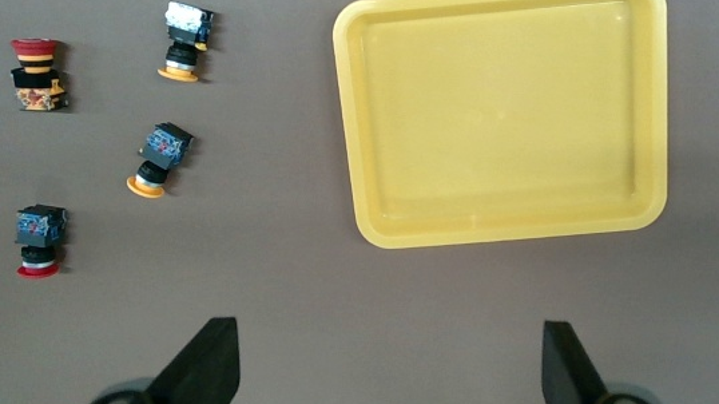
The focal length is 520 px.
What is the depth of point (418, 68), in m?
0.553
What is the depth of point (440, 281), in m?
0.602
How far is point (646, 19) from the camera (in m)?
0.522
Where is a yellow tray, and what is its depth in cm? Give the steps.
Location: (501, 107)
Opposite edges: (344, 126), (667, 99)
Apparent size = √((667 − 344)² + (126 − 99)²) = 324 px
Actual size ≈ 33.6 cm
Depth = focal length × actual size / apparent size = 520 × 33.6 / 324 = 53.9 cm
